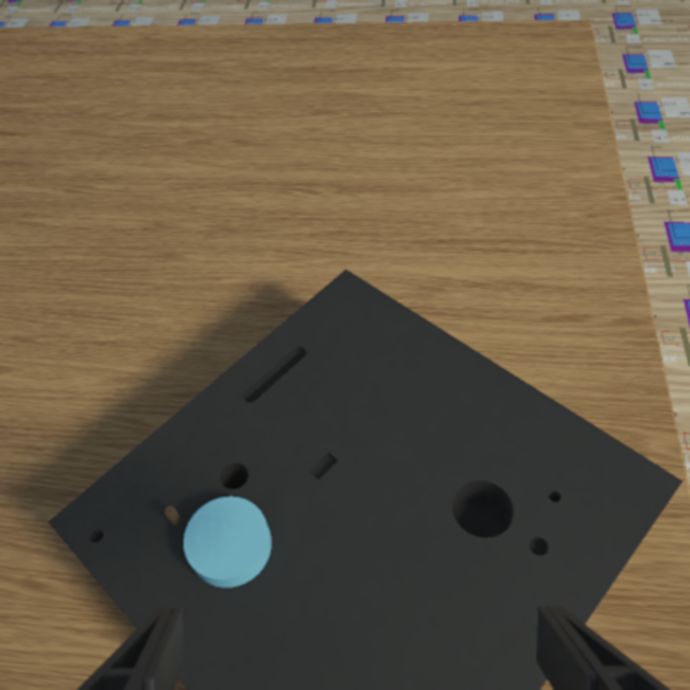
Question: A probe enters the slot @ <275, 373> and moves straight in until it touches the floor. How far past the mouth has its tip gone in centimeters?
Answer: 0.6

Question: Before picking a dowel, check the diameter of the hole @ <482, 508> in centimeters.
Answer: 2.5

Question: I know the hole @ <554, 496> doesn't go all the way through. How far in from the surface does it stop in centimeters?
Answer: 0.8

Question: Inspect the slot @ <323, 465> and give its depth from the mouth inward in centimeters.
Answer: 0.3

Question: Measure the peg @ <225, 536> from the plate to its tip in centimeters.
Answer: 1.0

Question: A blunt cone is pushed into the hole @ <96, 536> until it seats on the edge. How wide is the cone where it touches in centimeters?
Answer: 0.6

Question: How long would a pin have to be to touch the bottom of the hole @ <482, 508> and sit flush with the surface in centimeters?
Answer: 1.8

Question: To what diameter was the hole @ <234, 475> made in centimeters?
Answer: 1.3

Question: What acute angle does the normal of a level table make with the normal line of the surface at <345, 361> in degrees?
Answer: 0

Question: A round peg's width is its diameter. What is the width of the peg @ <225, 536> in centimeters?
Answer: 3.4

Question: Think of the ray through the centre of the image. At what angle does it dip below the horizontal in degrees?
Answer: 53

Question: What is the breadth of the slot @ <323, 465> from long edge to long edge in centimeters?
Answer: 0.6

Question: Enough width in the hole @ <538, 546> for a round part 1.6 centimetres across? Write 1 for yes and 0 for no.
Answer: 0

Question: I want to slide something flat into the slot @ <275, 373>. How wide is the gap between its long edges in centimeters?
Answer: 0.8

